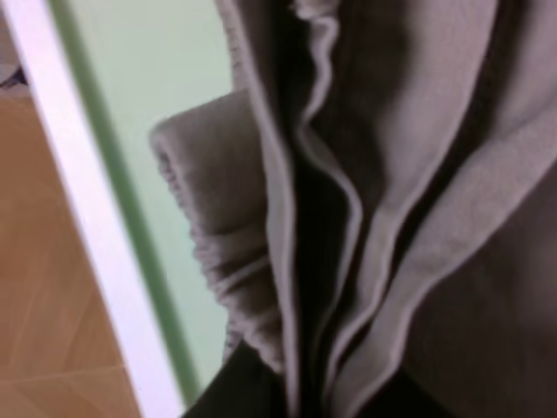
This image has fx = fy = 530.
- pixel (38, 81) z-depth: 27.6 centimetres
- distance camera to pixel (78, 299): 130.0 centimetres
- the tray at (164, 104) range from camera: 24.9 centimetres
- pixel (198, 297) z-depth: 25.9 centimetres
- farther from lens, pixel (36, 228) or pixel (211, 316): pixel (36, 228)
